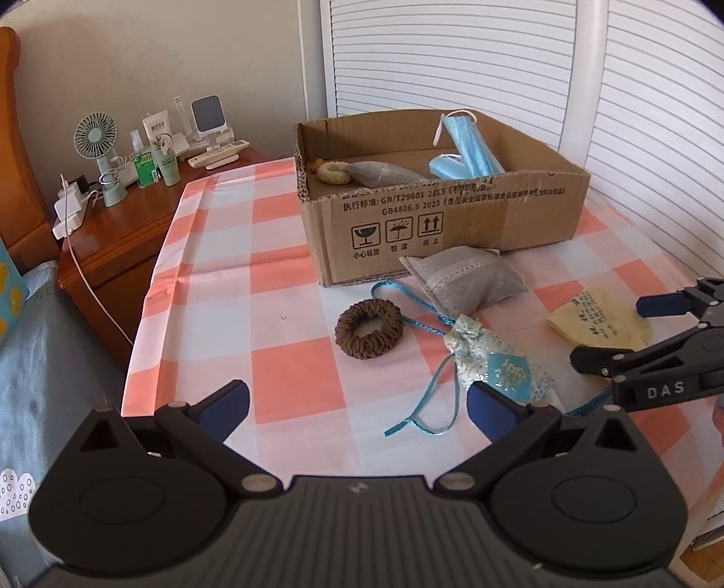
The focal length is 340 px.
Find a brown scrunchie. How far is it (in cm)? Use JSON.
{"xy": [375, 343], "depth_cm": 20.9}
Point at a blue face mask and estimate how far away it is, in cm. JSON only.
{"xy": [481, 164], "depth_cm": 29.5}
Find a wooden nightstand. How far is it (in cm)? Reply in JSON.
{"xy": [116, 245], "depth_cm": 45.2}
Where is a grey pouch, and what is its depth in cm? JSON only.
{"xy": [464, 280], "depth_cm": 22.6}
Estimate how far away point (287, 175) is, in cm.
42.0
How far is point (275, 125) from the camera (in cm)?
91.4
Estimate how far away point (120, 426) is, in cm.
6.8
